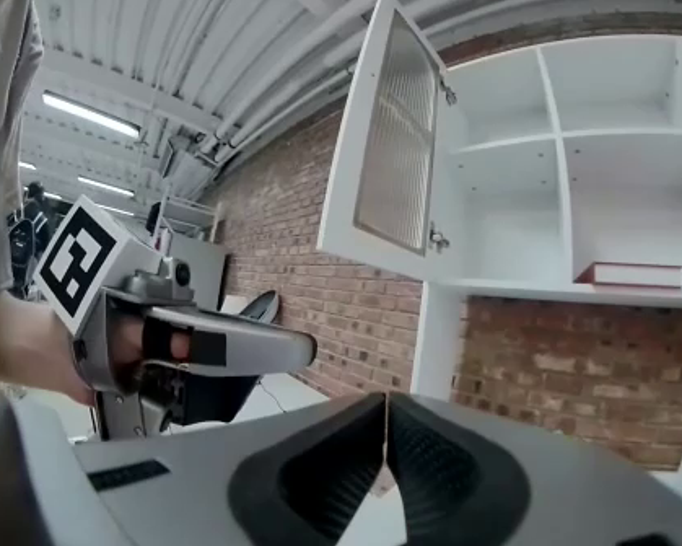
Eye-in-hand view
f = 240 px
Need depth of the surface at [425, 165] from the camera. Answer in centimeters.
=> 48.1 centimeters
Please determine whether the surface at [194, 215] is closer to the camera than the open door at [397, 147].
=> Nope
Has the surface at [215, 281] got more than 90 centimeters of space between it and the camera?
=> Yep
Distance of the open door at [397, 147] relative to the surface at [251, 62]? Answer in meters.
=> 2.103 meters
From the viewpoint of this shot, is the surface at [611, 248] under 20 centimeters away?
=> Nope
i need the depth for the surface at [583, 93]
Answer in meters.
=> 0.406 meters
